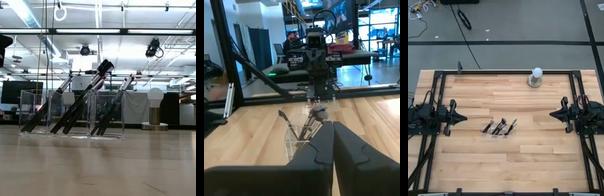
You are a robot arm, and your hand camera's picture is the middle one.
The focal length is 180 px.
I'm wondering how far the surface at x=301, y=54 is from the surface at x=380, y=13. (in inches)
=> 198.2 inches
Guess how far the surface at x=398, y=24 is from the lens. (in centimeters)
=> 463.0 centimeters
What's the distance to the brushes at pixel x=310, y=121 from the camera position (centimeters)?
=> 37.0 centimeters
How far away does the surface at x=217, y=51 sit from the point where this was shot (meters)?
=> 5.314 meters
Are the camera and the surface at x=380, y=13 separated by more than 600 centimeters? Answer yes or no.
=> no
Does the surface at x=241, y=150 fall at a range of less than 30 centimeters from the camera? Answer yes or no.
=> no
